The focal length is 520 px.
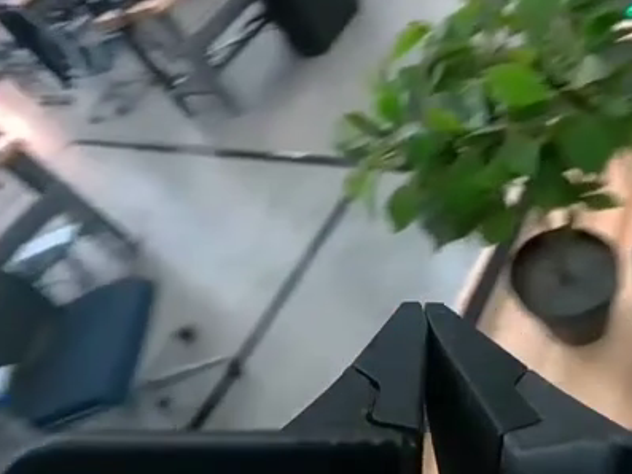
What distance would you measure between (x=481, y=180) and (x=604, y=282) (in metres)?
0.286

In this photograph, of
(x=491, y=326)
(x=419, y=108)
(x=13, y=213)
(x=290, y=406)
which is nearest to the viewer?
(x=419, y=108)

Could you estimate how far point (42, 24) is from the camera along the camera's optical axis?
13.666ft

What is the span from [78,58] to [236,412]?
3468 mm

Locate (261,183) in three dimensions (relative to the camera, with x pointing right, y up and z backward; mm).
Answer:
(-302, 310, -3071)

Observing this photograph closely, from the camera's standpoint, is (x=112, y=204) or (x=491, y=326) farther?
(x=112, y=204)

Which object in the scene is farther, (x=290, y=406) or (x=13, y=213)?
(x=13, y=213)

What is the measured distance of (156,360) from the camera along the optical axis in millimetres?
2535

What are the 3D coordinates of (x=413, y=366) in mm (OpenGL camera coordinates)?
(14, -19, -72)

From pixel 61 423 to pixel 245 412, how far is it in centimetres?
77.9

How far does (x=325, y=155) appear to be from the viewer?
2873 millimetres

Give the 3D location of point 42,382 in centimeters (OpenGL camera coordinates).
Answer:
(-115.3, -62.2, -234.8)

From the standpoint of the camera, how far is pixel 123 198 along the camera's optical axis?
392.3 cm

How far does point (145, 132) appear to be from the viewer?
451.8cm

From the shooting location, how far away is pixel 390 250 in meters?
2.178

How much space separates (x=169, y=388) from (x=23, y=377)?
25.90 inches

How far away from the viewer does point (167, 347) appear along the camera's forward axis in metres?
2.556

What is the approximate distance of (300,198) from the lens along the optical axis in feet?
9.072

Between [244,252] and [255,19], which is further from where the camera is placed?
[255,19]

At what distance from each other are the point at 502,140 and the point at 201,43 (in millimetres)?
3882

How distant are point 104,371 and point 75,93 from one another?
3.494 m

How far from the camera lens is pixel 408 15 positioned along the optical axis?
3.462m

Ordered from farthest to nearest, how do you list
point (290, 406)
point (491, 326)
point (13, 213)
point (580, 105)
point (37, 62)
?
point (37, 62) > point (13, 213) > point (290, 406) > point (491, 326) > point (580, 105)
